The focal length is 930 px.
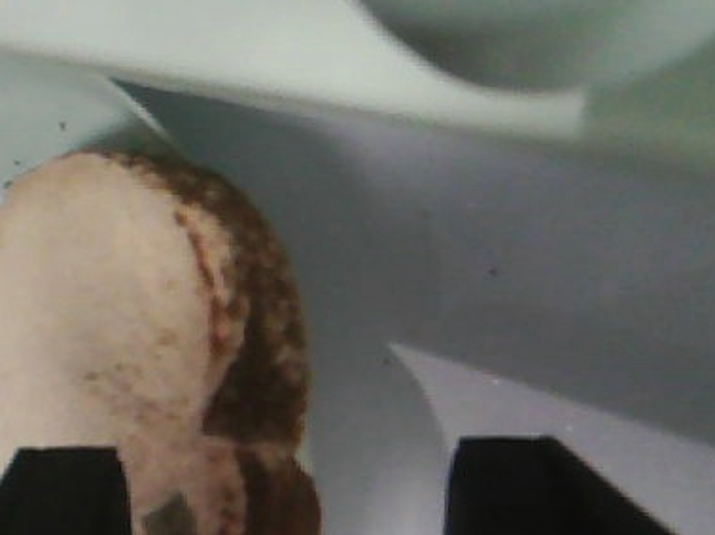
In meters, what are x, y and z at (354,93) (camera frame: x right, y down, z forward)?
(0.000, -0.020, 0.105)

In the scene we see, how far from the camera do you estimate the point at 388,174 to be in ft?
0.551

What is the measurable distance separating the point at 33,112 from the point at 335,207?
0.255 ft

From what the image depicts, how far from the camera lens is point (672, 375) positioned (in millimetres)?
144

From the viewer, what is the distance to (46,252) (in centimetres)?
15.9

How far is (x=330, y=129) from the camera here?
0.174 metres

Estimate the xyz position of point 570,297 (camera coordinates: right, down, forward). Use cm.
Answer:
(3.3, 0.5, 15.2)

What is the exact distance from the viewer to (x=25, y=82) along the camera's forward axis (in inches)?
7.67

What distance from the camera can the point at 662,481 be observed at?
0.145m

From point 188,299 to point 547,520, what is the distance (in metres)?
0.062

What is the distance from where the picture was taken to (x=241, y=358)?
0.134 m

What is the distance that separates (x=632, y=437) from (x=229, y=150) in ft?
0.302

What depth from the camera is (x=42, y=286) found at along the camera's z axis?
0.159 m

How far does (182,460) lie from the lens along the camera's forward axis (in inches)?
5.08

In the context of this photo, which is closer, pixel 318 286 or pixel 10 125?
pixel 318 286

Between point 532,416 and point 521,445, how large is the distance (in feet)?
0.150

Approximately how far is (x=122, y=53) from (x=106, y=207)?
34mm

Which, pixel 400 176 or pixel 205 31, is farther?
pixel 400 176

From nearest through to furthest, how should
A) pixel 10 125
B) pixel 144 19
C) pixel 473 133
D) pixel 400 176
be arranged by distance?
pixel 473 133
pixel 144 19
pixel 400 176
pixel 10 125

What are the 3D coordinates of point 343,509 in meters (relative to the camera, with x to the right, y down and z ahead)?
(-0.003, 0.044, 0.171)

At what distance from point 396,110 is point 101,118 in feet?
0.352

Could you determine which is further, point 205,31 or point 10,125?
point 10,125

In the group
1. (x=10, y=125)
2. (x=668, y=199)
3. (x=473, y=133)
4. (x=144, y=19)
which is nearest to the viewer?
(x=473, y=133)
